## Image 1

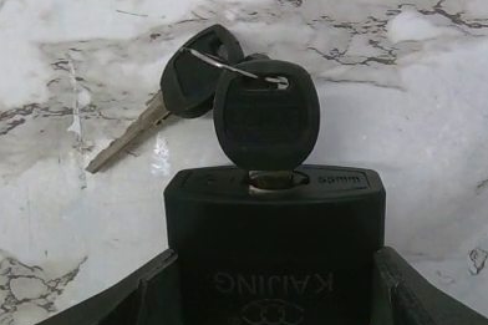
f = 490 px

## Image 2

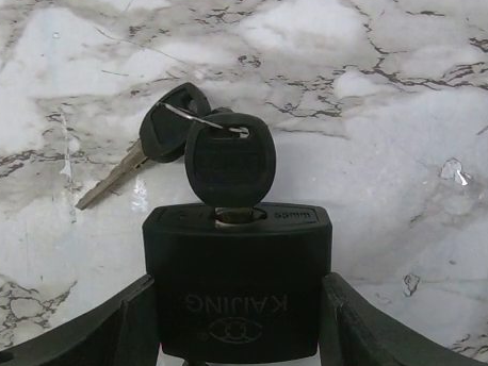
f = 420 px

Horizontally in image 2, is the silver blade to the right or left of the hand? Left.
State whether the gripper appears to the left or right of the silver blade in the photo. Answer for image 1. Right.
